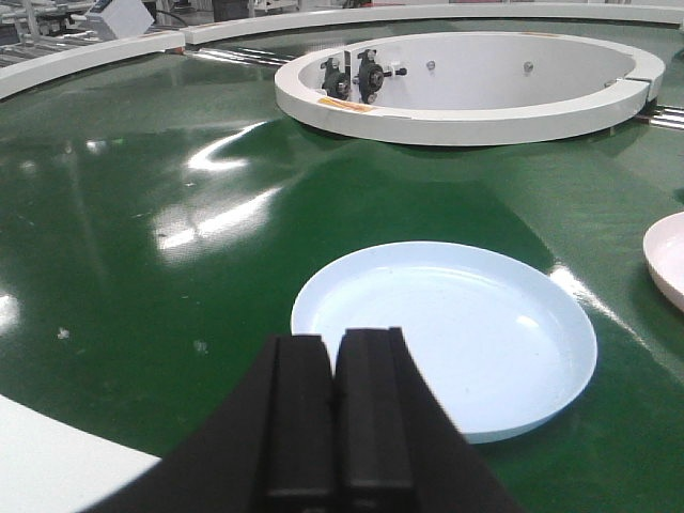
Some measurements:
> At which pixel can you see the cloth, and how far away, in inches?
I don't see the cloth anywhere in the frame.
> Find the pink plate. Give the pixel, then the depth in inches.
(668, 258), 15.9 inches
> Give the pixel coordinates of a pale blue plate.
(449, 337)
